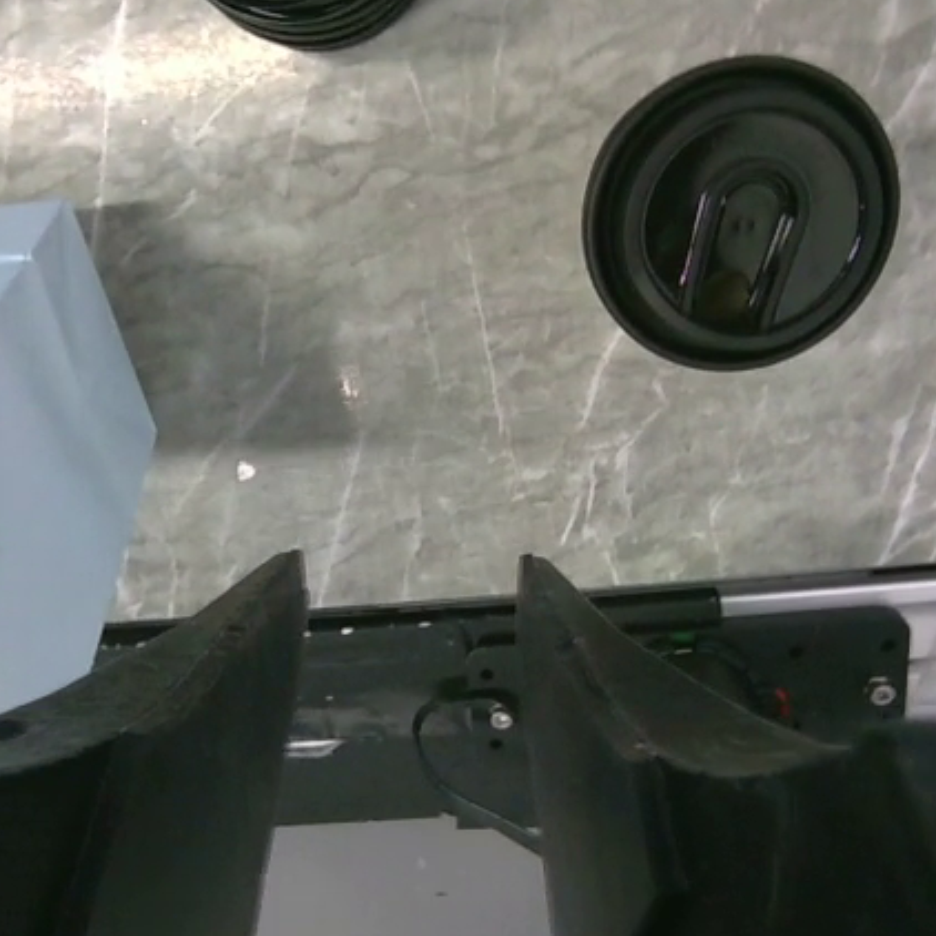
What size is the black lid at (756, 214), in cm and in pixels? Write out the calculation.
Physical size: about 8.7 cm
Edge pixels: (584, 214), (897, 214)
Size in pixels = 897 - 584 = 313 px
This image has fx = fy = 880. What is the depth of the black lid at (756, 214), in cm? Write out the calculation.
Depth = focal length * physical size / size in pixels = 880 * 8.7 / 313 = 24.5 cm
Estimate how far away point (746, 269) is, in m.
0.245
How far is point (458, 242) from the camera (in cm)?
35.0
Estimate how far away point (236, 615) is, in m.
0.113
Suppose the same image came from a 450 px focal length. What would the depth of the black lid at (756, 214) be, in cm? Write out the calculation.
Depth = focal length * physical size / size in pixels = 450 * 8.7 / 313 = 12.5 cm
